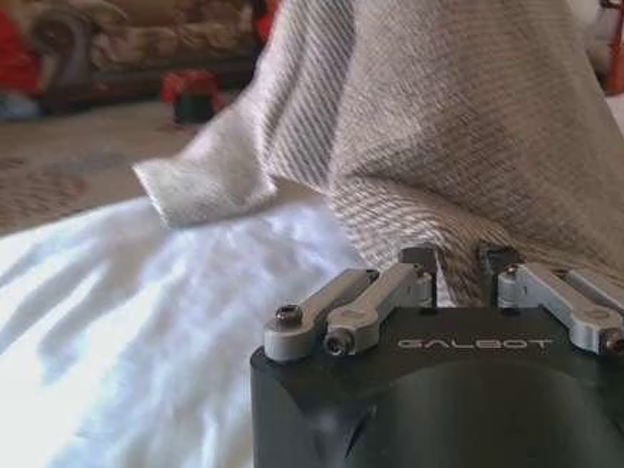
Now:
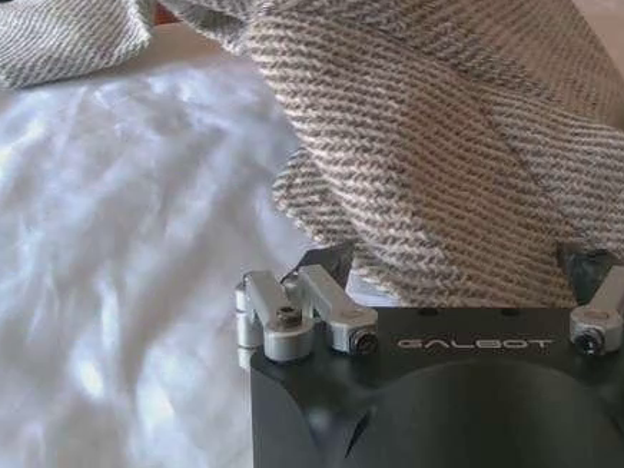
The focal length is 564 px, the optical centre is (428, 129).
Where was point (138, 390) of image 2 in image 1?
out of view
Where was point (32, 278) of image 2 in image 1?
[157, 404]
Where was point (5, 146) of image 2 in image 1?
[156, 283]
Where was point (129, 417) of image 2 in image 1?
out of view
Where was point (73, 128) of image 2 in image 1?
[206, 267]
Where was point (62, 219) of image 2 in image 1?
[186, 352]
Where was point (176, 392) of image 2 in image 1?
out of view
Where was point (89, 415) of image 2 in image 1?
out of view
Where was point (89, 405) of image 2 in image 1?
out of view
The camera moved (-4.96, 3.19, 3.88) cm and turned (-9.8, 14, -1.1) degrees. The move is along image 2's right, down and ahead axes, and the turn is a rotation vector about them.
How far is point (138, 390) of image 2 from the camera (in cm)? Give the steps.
In image 1: out of view, so can't triangulate
Estimated depth ~ 20.3 cm
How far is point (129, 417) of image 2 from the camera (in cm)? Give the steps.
In image 1: out of view, so can't triangulate
Estimated depth ~ 19.4 cm
